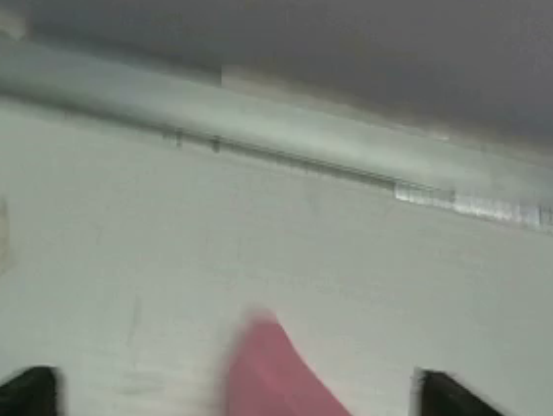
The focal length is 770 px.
The spot at x=83, y=309: less than 370 mm from camera? True or false? true
Is the spot at x=67, y=201 less than 400 mm away from where the picture was taken? True or false? true
What is the Euclidean distance between the spot at x=416, y=195 and the spot at x=408, y=50? 48 mm
Find the distance between the spot at x=416, y=195 and the camera. 263 mm
